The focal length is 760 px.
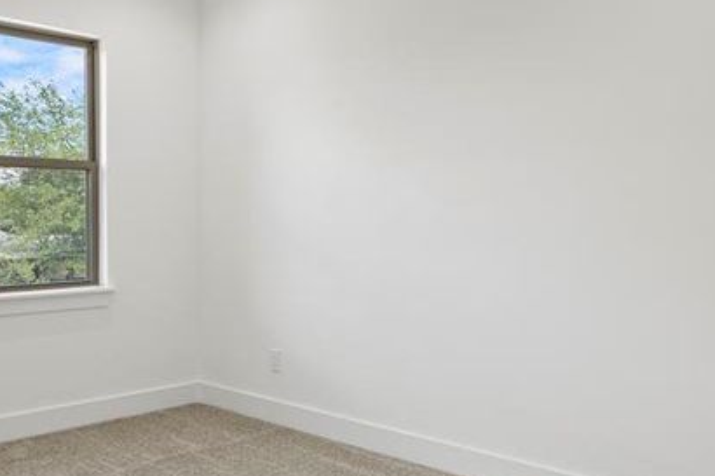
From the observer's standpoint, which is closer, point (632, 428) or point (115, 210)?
point (632, 428)

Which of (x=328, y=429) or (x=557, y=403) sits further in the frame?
(x=328, y=429)

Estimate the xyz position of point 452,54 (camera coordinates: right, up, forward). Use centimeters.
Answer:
(41, 84, 367)

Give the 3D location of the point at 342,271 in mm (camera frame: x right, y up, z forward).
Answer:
(-101, -177, 4101)

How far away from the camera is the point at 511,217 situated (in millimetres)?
3499

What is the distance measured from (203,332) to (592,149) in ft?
8.58

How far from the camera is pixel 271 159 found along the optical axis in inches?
174

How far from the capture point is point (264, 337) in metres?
4.47

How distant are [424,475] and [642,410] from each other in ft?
3.23

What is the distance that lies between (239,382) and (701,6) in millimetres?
3008

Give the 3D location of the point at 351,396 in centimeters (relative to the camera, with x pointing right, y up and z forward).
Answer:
(-5, -83, 406)

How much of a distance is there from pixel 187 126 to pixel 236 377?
5.26 ft

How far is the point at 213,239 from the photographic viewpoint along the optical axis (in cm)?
472

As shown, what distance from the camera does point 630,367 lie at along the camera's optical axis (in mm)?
3193

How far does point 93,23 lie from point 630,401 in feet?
10.8

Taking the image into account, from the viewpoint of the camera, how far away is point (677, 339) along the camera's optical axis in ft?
10.1

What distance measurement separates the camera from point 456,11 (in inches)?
144

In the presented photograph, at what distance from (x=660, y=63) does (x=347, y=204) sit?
5.19 feet

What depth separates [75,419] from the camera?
4062 millimetres

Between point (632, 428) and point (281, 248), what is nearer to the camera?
point (632, 428)

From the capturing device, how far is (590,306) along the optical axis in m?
3.29
